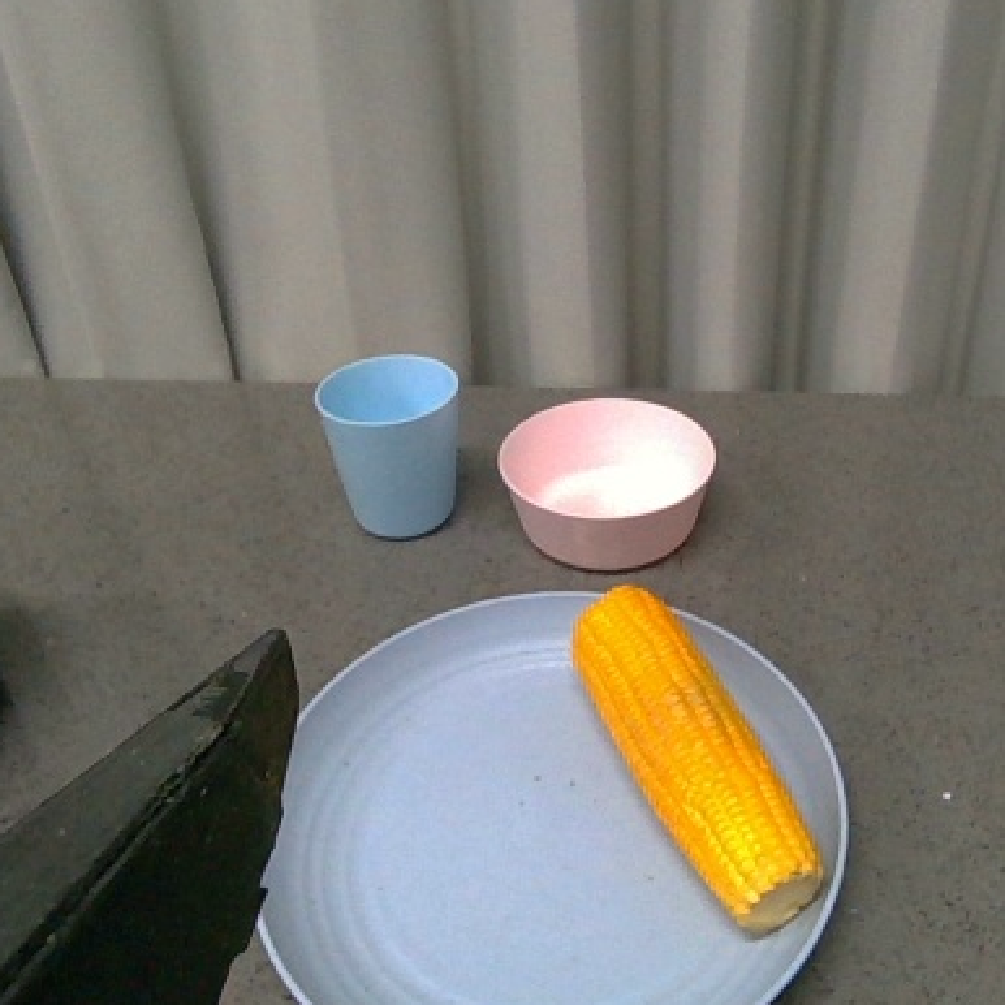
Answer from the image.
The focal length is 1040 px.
The corn near (693, 751) is roughly 4.7 centimeters across.
Lengthwise, the corn near (693, 751) comes in at around 15.1 centimeters.
